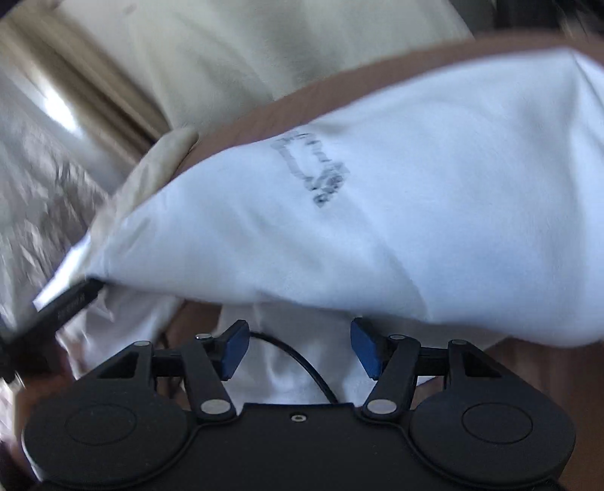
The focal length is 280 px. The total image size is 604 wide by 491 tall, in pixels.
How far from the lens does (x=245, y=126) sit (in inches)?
19.90

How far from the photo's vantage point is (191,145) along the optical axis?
54.1 centimetres

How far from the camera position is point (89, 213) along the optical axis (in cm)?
91.5

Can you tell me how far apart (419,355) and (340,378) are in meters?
0.08

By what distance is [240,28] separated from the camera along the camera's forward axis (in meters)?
0.45

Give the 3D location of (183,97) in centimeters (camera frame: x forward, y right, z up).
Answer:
(68.2, -33.7, 48.7)

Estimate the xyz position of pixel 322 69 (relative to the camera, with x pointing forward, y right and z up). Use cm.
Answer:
(51.7, 5.4, 42.5)

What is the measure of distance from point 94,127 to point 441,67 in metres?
1.18

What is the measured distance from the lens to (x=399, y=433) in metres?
0.05

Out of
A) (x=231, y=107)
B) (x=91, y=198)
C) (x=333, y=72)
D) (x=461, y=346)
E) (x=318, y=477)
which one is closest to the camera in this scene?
(x=318, y=477)

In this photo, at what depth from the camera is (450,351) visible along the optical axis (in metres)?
0.08

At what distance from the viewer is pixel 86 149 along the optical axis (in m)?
0.90

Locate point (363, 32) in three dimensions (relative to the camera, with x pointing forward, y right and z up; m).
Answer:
(0.436, 0.137, 0.484)

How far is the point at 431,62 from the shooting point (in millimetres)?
298

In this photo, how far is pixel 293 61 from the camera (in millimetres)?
499

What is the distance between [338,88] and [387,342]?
0.42 metres

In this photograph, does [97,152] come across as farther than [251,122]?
Yes

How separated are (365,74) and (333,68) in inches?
7.84

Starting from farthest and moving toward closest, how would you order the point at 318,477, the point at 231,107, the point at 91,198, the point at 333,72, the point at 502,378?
the point at 91,198 → the point at 231,107 → the point at 333,72 → the point at 502,378 → the point at 318,477

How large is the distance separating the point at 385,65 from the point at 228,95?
1.524 feet

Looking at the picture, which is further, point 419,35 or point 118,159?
point 118,159

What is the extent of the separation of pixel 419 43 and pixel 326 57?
8.15 inches
